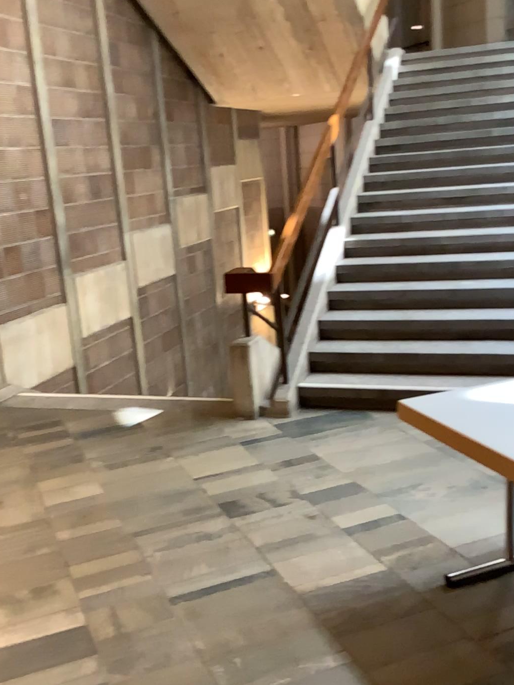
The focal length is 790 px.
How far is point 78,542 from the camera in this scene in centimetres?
353

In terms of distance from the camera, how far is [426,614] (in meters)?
2.80

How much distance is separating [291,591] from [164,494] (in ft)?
3.80

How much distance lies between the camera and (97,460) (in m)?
4.48

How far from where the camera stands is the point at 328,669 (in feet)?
8.32

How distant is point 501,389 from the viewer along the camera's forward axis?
288cm

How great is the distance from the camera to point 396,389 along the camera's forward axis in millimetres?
4930

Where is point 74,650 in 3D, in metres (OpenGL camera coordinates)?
(-0.63, -1.07, -2.73)

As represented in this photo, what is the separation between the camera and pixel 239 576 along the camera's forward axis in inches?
124

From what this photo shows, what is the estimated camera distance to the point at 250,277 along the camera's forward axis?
4.99 m

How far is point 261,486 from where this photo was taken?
3993mm

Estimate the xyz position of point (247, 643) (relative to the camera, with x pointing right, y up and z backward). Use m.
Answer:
(-0.03, -1.04, -2.71)

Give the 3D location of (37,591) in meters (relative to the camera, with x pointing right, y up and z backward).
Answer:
(-0.88, -0.99, -3.14)

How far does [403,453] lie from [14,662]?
7.58 ft
